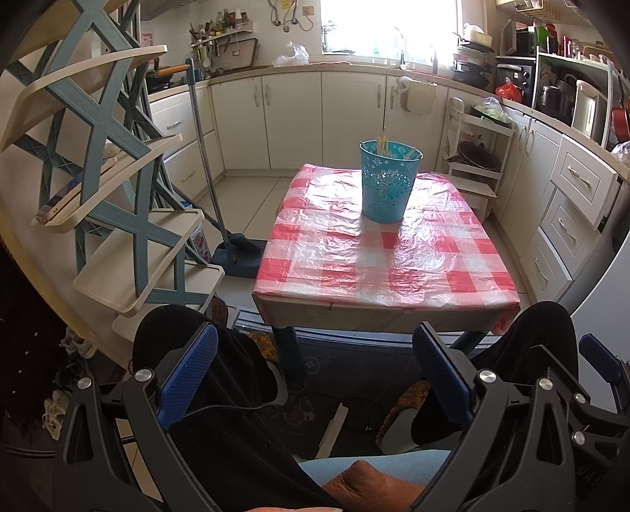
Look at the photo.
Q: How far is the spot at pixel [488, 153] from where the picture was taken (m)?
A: 1.071 m
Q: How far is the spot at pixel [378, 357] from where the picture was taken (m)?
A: 0.715 m
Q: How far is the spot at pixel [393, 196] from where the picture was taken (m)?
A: 0.475 m
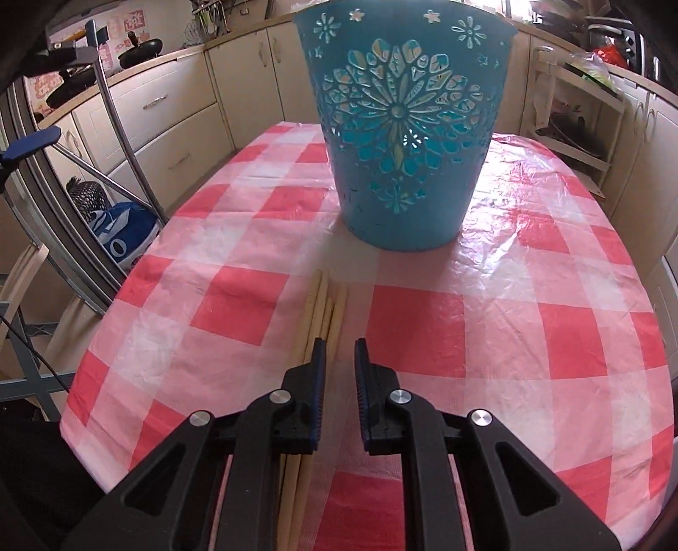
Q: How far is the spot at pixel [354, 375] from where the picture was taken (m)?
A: 0.128 m
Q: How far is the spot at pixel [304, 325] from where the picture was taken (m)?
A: 0.148 m
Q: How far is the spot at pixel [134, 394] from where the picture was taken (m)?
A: 0.118 m
